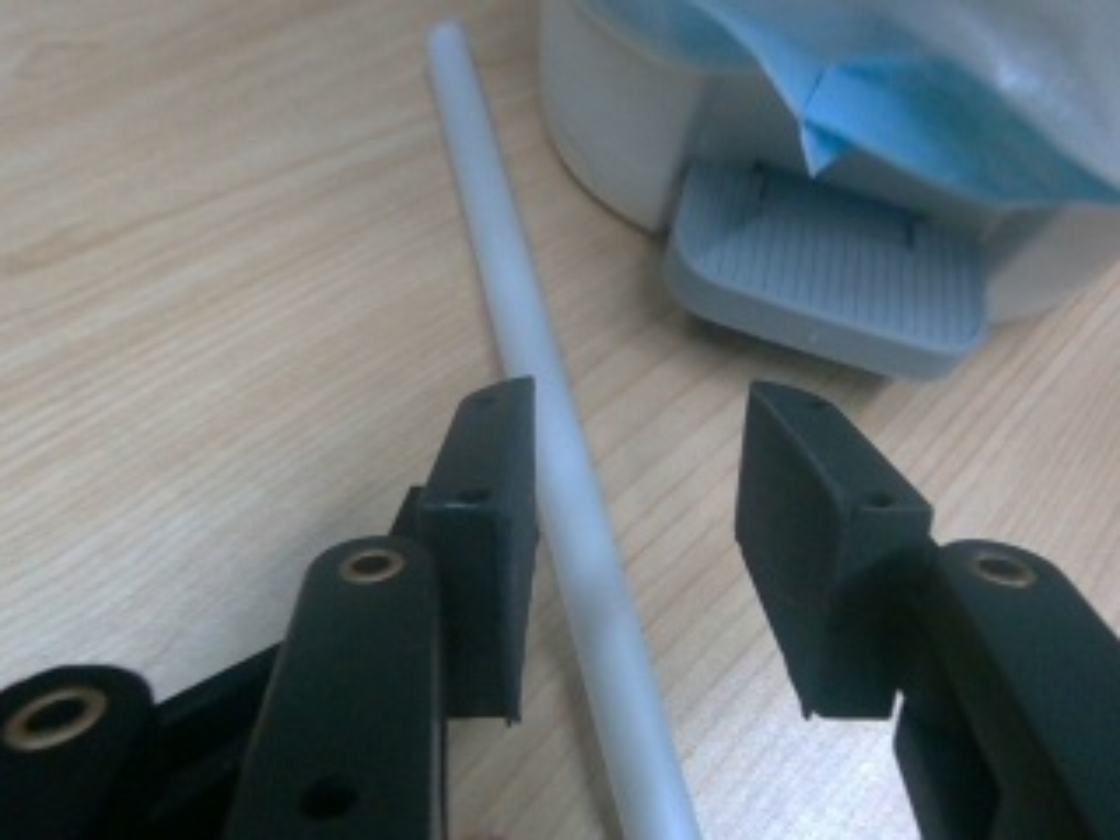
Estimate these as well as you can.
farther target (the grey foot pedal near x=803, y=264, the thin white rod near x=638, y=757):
The grey foot pedal.
